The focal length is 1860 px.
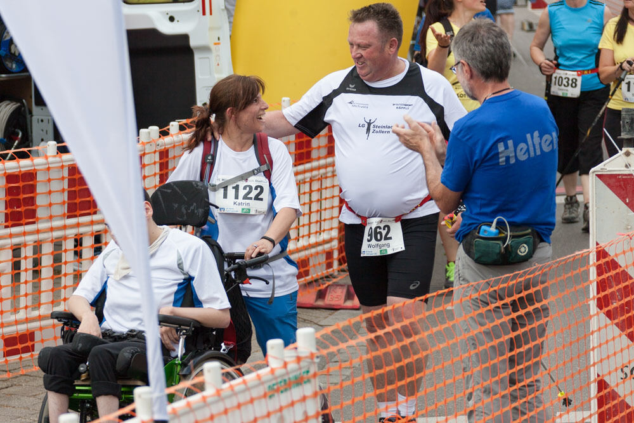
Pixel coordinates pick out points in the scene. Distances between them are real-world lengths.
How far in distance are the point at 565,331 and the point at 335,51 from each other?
4326 mm

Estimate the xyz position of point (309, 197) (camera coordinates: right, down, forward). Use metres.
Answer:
(-0.06, -0.11, 14.37)

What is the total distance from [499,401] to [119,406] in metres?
1.63

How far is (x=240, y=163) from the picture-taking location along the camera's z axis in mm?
9375

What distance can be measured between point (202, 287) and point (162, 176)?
13.7ft

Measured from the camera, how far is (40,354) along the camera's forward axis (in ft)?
26.1

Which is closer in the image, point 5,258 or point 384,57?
point 384,57

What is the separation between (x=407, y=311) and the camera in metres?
9.41

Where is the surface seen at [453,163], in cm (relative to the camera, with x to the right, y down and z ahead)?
(58, -21, 792)

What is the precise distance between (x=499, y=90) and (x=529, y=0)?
31.4 metres

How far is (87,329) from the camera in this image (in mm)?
8305

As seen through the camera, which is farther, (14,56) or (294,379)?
(14,56)

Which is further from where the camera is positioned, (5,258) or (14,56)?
(14,56)

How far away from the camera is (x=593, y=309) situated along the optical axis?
8609 millimetres

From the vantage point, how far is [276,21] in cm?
1497

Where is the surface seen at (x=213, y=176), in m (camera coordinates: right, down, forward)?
(-0.52, -0.18, 9.34)

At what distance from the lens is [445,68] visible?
13.5 m

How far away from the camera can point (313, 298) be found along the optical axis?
13.7m

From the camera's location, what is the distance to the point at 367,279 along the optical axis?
32.2 feet

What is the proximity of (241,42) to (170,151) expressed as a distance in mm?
3131

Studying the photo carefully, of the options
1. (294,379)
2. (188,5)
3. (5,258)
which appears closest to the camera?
(294,379)

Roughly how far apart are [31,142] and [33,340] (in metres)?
5.59

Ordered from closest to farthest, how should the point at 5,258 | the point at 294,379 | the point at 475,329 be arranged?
1. the point at 294,379
2. the point at 475,329
3. the point at 5,258
